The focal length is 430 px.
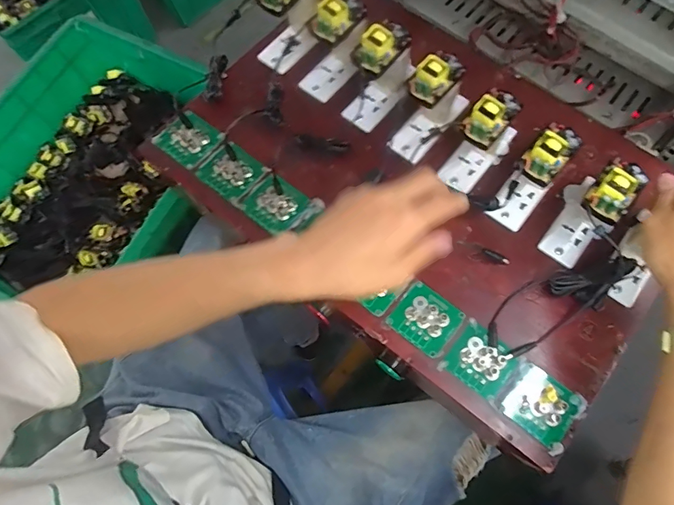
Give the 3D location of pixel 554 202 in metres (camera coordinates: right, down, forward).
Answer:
(0.264, -0.061, 0.505)

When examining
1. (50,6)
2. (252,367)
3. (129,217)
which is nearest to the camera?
(252,367)

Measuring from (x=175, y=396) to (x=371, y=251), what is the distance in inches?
16.38

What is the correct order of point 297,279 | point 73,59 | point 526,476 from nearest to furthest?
point 297,279
point 73,59
point 526,476

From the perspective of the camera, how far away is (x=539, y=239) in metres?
0.493

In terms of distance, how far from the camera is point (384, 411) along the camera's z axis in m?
0.666

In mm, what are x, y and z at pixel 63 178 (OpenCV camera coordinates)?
(-522, -141, 893)

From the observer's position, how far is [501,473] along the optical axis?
1095mm

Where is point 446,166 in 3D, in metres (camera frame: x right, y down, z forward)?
(0.136, -0.105, 0.526)

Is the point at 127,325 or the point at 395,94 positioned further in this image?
the point at 395,94

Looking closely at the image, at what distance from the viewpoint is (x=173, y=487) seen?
50.1 cm

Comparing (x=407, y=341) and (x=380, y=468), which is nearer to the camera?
(x=407, y=341)

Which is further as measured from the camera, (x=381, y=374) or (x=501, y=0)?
(x=381, y=374)

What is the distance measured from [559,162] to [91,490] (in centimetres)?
48.5

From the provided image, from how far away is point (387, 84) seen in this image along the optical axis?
1.880 feet

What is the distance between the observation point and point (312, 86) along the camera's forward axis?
58.9 centimetres

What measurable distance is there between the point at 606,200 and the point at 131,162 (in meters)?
0.856

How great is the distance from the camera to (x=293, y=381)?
101.5 centimetres

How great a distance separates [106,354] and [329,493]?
343 millimetres

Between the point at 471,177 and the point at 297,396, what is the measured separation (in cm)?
68.9

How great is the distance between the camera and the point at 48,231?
872 millimetres

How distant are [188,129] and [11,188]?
0.564 m

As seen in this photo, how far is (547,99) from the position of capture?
1.888 ft
